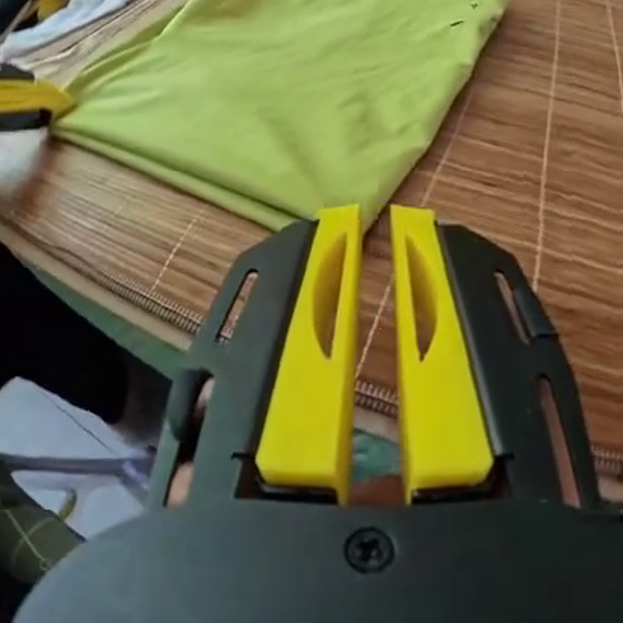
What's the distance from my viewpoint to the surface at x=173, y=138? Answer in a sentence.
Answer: Looking through the camera, the surface at x=173, y=138 is about 26.7 centimeters away.
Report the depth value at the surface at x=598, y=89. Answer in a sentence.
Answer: Relative to the camera, the surface at x=598, y=89 sits at a depth of 27.3 centimeters.
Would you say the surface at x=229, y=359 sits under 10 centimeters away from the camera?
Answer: Yes.
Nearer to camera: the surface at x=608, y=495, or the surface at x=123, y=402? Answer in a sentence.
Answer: Between the surface at x=608, y=495 and the surface at x=123, y=402, the one closer to the camera is the surface at x=608, y=495.
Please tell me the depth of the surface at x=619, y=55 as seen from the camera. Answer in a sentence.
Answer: The surface at x=619, y=55 sits 29.2 centimeters from the camera.
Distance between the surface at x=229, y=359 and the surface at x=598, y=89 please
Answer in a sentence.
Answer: The distance from the surface at x=229, y=359 to the surface at x=598, y=89 is 37.9 centimeters.
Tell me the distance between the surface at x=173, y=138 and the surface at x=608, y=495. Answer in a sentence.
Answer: The straight-line distance between the surface at x=173, y=138 and the surface at x=608, y=495 is 32.4 centimeters.
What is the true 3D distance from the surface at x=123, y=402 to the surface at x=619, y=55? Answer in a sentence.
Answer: A straight line from the surface at x=123, y=402 to the surface at x=619, y=55 would be 88.3 centimeters long.
